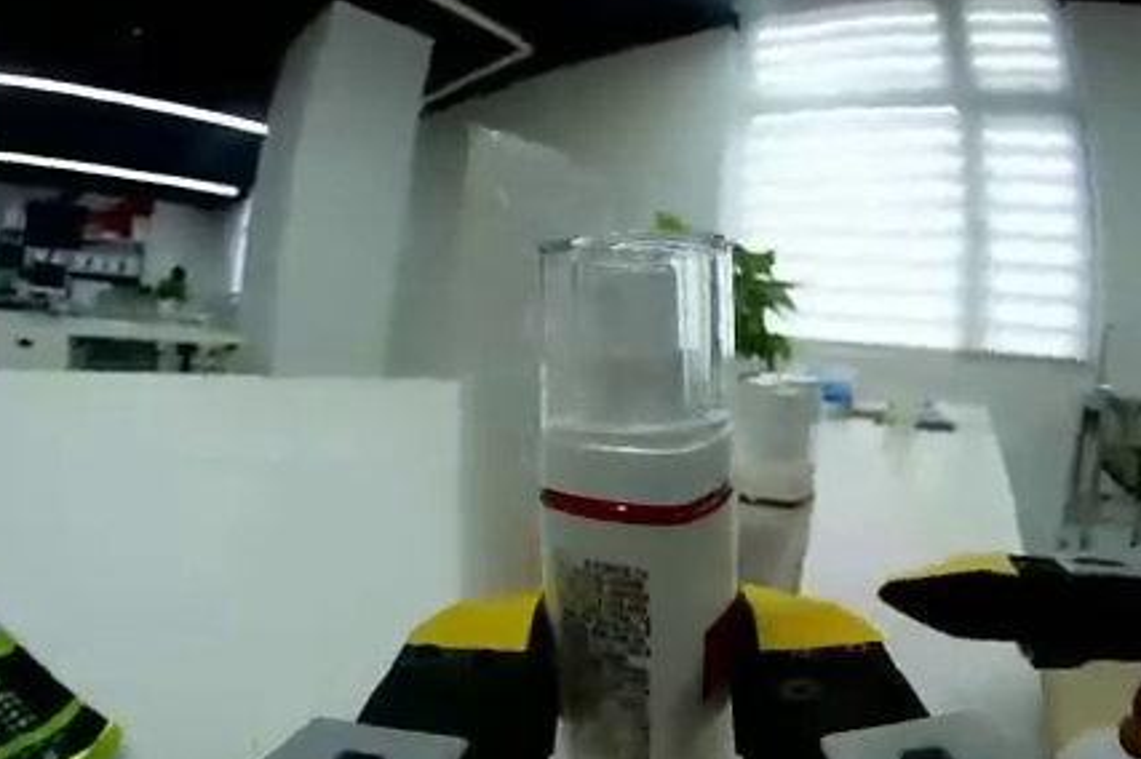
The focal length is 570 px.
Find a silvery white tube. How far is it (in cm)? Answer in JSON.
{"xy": [639, 533], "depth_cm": 7.7}
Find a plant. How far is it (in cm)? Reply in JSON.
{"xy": [757, 287], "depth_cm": 100.3}
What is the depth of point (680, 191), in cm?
272.5
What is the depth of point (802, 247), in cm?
238.6
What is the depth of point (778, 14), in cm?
248.8
